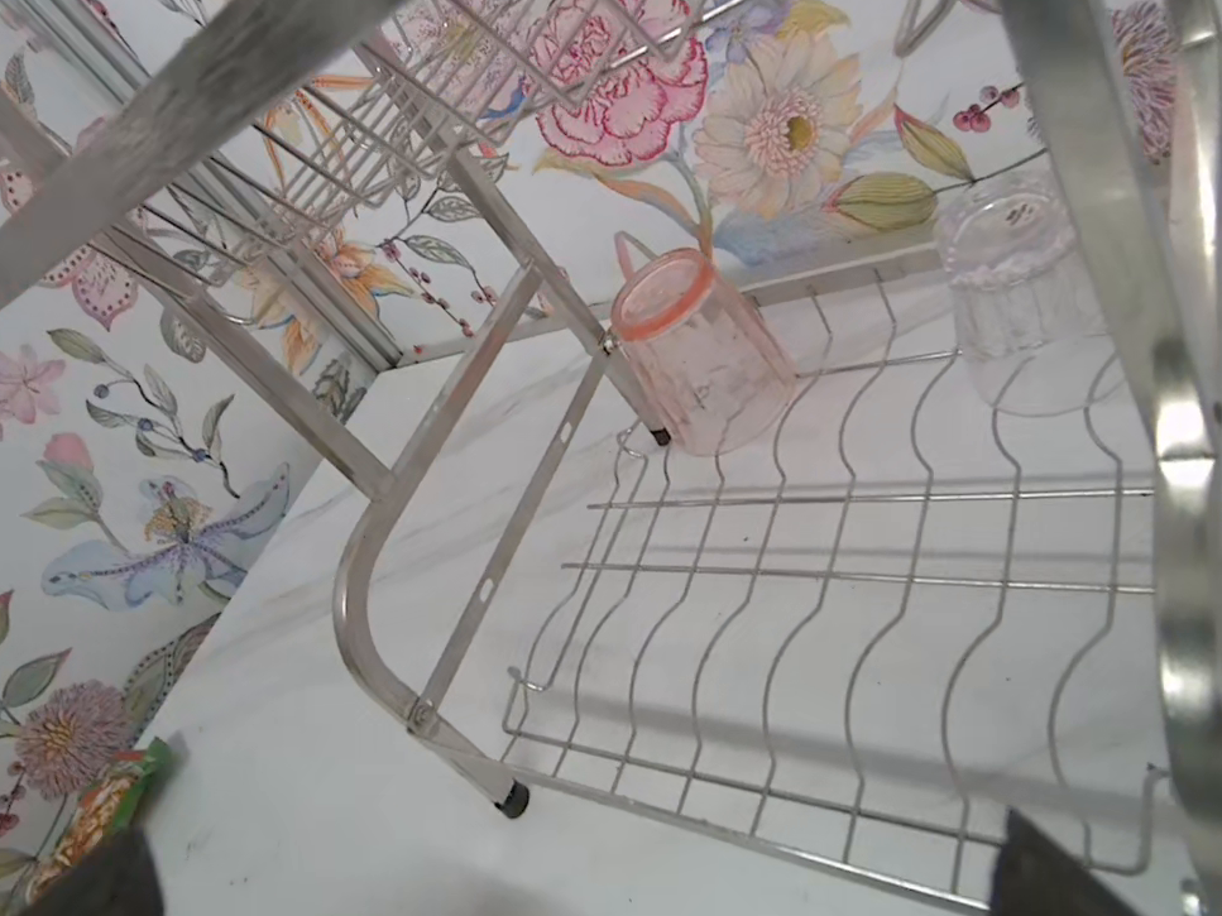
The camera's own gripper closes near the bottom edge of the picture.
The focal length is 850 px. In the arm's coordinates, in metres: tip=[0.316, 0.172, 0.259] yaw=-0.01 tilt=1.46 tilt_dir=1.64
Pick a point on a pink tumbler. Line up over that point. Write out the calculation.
Pink tumbler: at (703, 356)
Spot straight below the gripper: below the image
Offset right in the image ≈ -0.012 m
Offset up in the image ≈ 0.288 m
Image right, in the arm's axes = (cos(yaw), sin(yaw)) = (cos(-0.01), sin(-0.01)) = (1.000, -0.010)
Image up, in the arm's axes = (-sin(yaw), cos(yaw)) = (0.010, 1.000)
Move = offset right × image right + offset up × image up = -0.012 × (1.000, -0.010) + 0.288 × (0.010, 1.000) = (-0.009, 0.288) m
Goal = tip + move = (0.316, 0.172) + (-0.009, 0.288) = (0.307, 0.460) m
Length of the move = √((-0.009)² + 0.288²) = 0.288 m
Lined up before moving (within 0.02 m)? 0.288 ≥ 0.02, so no
